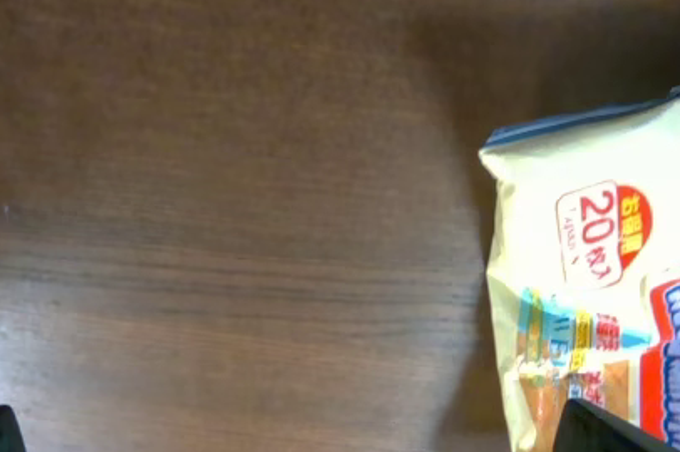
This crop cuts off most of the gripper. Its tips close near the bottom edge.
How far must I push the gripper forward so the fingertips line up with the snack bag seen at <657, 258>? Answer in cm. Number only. 9.7
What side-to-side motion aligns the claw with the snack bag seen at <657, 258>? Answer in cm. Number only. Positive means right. 12.9
